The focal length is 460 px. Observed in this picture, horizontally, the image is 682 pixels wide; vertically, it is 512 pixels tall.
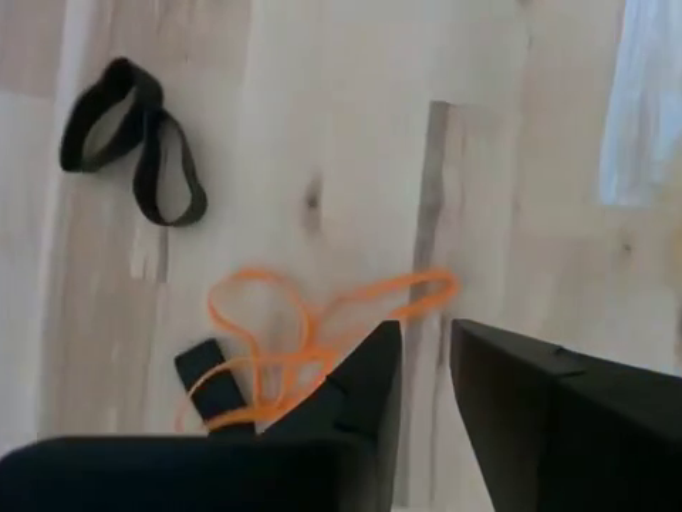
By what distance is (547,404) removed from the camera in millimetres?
62

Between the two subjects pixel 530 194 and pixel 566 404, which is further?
pixel 530 194

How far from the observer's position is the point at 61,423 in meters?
0.227

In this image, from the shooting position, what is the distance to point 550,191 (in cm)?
21.1

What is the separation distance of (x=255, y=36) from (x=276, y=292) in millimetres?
122

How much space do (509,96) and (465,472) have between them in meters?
0.181

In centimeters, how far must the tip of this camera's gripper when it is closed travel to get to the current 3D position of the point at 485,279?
11.7

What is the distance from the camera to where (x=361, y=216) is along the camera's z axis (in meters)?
0.218

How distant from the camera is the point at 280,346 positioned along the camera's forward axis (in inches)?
8.66

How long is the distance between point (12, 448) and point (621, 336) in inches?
11.56

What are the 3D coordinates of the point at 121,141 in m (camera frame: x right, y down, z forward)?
(-0.098, -0.052, 0.216)

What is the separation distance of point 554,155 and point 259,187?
0.142 meters

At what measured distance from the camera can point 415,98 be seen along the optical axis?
0.710 ft

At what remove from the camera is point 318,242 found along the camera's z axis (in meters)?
0.219

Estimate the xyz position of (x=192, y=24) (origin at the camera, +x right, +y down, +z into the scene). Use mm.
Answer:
(-70, -110, 224)

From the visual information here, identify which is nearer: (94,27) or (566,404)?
(566,404)

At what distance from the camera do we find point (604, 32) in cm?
21.0

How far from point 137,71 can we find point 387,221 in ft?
0.419

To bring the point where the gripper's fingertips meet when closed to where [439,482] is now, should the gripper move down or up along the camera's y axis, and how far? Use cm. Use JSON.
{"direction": "down", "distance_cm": 8.9}

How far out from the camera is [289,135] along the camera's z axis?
0.724ft

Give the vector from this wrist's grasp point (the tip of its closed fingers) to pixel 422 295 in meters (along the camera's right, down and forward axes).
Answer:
(0.019, -0.001, 0.108)

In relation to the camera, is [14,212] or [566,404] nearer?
[566,404]

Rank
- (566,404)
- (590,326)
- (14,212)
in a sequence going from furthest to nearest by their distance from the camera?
(14,212)
(590,326)
(566,404)

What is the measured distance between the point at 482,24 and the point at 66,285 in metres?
0.234

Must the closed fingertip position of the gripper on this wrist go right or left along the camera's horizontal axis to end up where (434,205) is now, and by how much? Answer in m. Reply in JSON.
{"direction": "right", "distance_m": 0.024}

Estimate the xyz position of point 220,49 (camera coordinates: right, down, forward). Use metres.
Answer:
(-0.056, -0.098, 0.223)

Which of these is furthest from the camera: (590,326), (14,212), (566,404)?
(14,212)
